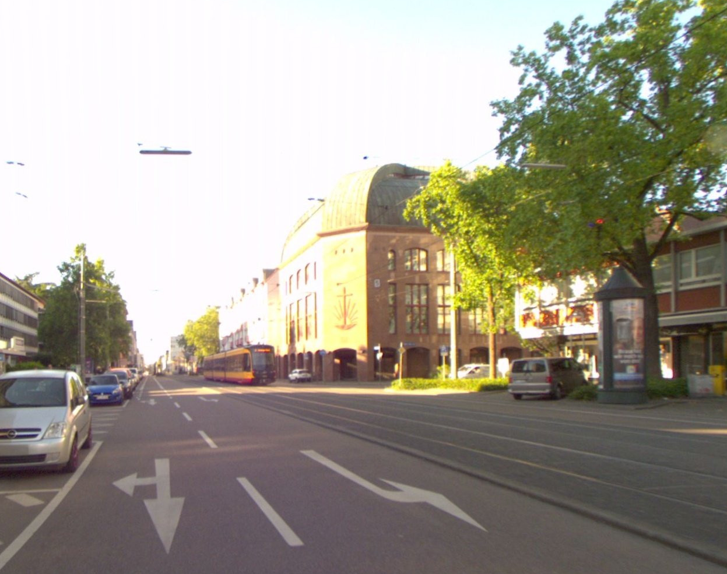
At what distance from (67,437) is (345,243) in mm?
52750

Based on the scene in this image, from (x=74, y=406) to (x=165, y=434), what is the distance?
5.04 m

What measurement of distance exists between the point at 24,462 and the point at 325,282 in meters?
53.4

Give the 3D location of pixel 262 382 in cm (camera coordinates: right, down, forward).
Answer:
(-807, 749, 4144)

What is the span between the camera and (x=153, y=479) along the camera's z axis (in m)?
7.23

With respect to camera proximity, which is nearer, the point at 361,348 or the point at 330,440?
the point at 330,440

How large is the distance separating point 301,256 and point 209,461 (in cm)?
6077

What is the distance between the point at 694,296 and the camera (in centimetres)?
3229

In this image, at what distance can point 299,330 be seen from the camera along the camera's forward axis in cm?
6919

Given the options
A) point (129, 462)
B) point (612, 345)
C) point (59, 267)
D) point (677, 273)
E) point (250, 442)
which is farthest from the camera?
point (59, 267)

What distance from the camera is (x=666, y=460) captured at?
971 cm

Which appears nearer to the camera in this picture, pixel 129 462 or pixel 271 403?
pixel 129 462

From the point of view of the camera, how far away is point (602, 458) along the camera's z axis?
9792 millimetres

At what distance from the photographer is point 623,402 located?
23.2m

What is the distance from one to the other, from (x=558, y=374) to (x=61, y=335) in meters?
46.3

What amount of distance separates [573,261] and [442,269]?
103ft

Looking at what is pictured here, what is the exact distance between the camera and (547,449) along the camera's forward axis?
1067cm

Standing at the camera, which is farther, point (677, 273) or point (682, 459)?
point (677, 273)

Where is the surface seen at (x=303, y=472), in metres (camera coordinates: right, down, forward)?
(-0.93, 2.87, 8.08)

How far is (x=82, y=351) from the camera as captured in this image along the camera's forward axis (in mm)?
46607

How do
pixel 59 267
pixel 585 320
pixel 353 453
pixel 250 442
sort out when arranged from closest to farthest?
pixel 353 453 < pixel 250 442 < pixel 585 320 < pixel 59 267

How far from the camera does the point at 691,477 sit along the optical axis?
27.4 ft

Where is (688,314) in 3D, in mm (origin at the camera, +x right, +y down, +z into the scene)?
(15628, 1788, 32791)
